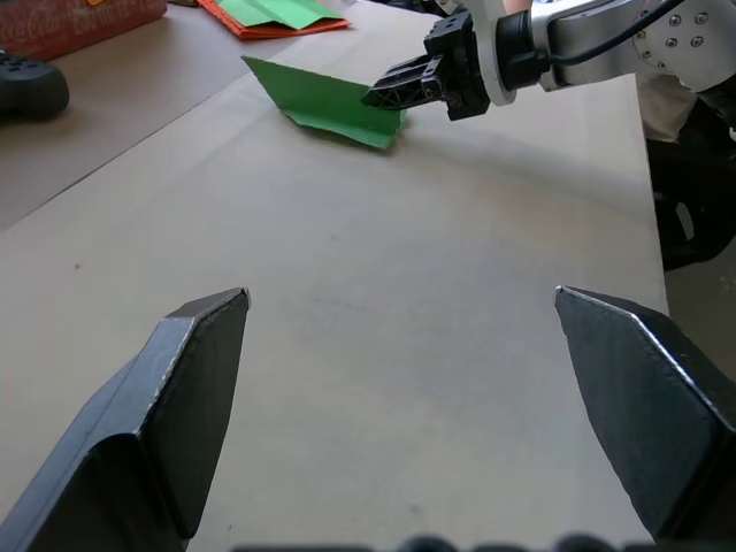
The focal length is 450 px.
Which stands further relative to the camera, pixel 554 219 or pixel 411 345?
pixel 554 219

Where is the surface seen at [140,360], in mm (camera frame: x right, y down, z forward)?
(-34, 13, 67)

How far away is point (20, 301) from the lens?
22.7 cm

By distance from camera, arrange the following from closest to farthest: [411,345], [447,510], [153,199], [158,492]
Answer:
[158,492] → [447,510] → [411,345] → [153,199]

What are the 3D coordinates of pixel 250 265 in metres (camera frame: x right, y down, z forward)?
(-0.069, -0.006, 0.262)

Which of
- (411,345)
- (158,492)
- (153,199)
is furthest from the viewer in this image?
(153,199)

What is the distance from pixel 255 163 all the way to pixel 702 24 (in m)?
0.305

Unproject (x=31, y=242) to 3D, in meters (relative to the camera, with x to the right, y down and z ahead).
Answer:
(-0.194, -0.019, 0.257)

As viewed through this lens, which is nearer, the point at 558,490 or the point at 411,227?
the point at 558,490

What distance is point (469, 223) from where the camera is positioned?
0.311m

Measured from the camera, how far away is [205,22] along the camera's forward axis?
547 millimetres

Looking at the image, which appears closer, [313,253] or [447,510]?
[447,510]

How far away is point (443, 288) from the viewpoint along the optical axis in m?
0.265

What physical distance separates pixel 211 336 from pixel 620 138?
1.520 ft

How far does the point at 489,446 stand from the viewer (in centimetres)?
20.0

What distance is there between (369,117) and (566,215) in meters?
0.176

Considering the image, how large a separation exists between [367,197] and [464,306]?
111 mm

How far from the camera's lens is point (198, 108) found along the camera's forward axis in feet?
1.282

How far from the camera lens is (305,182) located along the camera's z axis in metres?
0.326

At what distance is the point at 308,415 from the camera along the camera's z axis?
20.1cm

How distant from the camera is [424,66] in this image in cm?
34.4

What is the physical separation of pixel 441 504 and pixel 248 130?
0.311m

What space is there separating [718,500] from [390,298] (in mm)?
199
